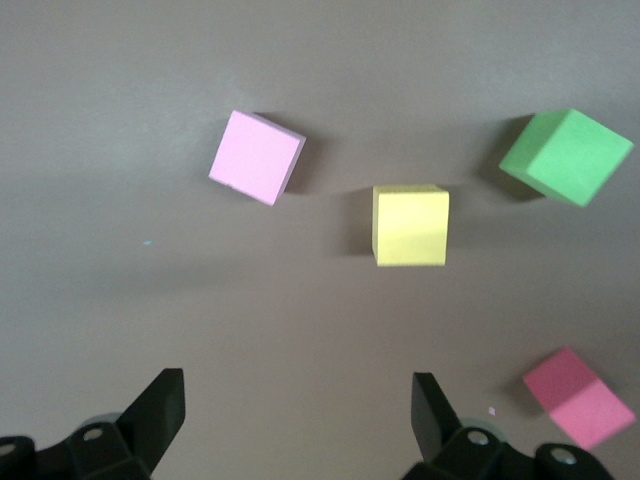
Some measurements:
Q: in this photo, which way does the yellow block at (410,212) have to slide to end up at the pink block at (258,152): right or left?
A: Left
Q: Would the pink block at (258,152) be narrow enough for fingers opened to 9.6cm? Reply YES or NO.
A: YES
